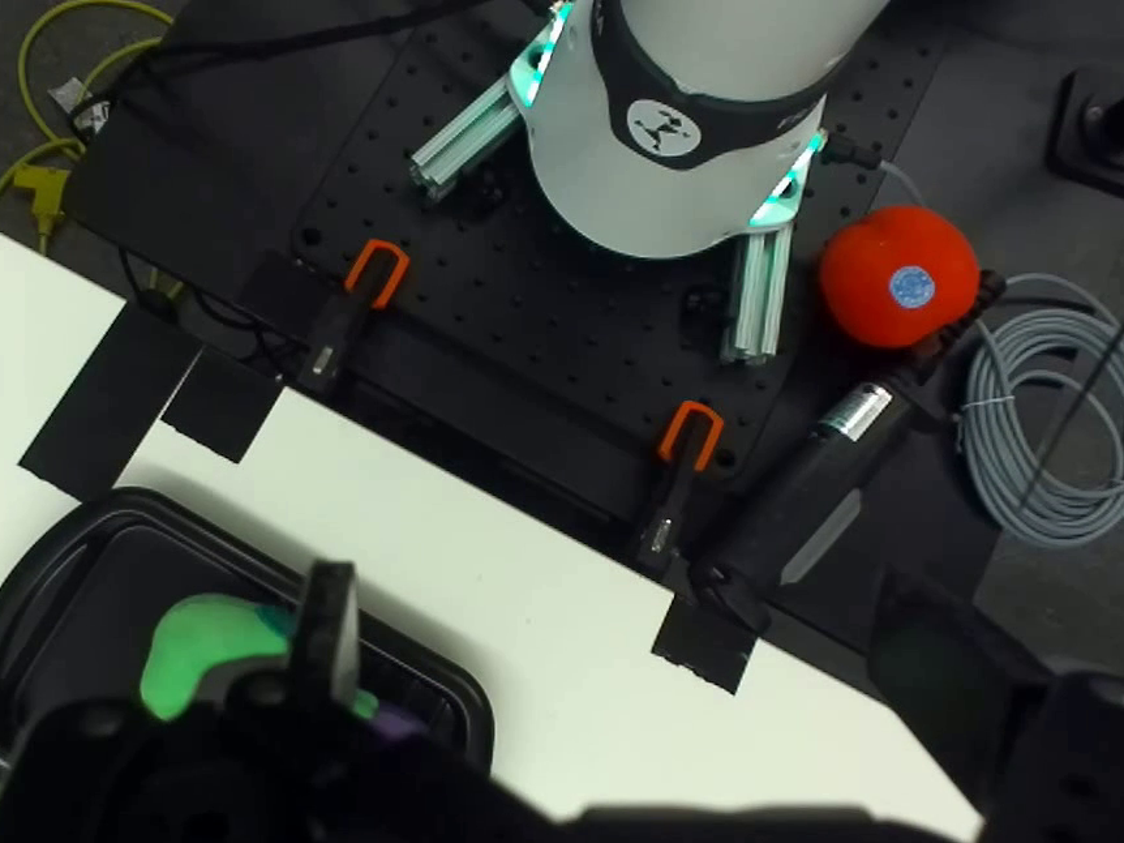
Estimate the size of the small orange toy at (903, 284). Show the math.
Real span ≈ 7.8 cm
Edges: (866, 217), (931, 333)
Span in pixels = √((931 - 866)² + (333 - 217)²) = 133 px
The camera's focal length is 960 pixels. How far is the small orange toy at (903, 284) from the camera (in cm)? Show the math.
Depth = focal length · real span / span in pixels = 960 · 7.8 / 133 = 56.3 cm
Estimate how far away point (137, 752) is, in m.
0.104
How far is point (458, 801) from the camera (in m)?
0.088
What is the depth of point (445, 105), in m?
0.595
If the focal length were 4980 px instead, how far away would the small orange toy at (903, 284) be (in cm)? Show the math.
Depth = focal length · real span / span in pixels = 4980 · 7.8 / 133 = 292.1 cm
